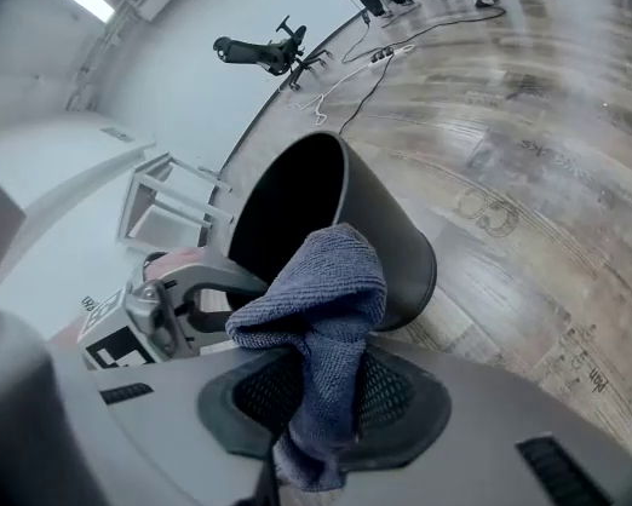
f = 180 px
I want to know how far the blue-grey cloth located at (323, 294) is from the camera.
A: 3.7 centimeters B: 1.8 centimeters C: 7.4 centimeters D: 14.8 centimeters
C
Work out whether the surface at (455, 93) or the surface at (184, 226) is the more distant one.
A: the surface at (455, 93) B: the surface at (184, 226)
B
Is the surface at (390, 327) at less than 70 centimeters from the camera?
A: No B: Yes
B
